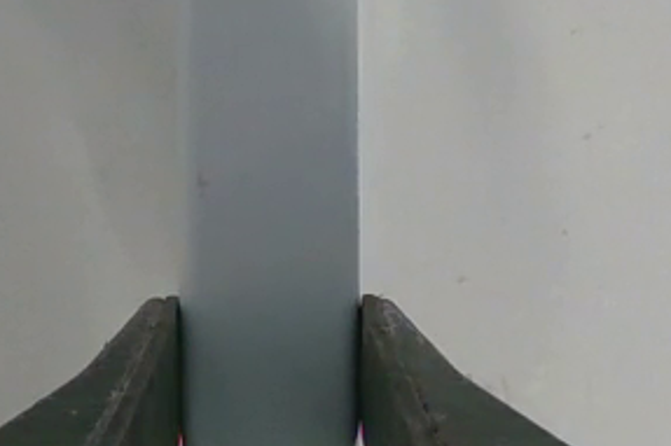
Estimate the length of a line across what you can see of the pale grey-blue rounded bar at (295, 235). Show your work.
Real span ≈ 2.6 cm
Opposite edges: (185, 235), (358, 235)
Apparent span = 358 - 185 = 173 px
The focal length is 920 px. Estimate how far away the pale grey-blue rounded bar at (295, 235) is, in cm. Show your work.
Distance from the camera = focal length * real span / apparent span = 920 * 2.6 / 173 = 13.8 cm
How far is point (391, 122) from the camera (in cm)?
16.6
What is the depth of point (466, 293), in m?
0.17
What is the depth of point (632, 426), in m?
0.17
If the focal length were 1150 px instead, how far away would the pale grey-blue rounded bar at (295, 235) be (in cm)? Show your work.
Distance from the camera = focal length * real span / apparent span = 1150 * 2.6 / 173 = 17.3 cm
